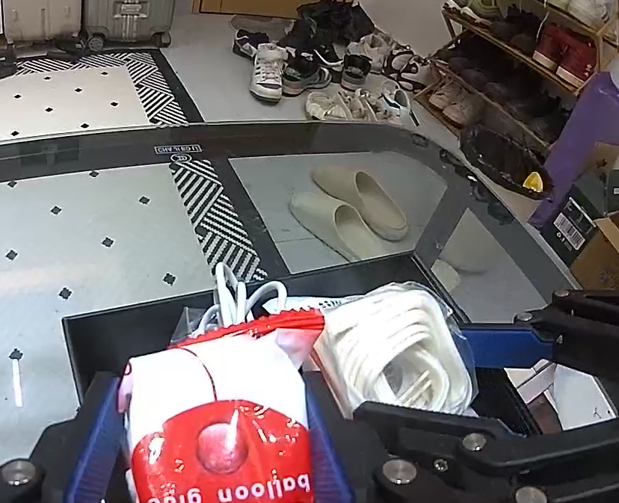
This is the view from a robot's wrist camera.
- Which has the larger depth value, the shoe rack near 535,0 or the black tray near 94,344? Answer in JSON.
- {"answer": "shoe rack"}
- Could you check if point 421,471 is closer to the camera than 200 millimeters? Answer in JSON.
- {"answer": true}
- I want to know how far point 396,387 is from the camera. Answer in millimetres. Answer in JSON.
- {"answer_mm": 162}
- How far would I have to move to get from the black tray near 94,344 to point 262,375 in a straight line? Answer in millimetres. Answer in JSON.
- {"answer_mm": 81}
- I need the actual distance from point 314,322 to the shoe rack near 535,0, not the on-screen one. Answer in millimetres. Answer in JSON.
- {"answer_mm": 1574}
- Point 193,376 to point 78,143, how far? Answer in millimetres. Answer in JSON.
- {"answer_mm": 326}
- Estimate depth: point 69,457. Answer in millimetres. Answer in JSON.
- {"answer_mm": 73}
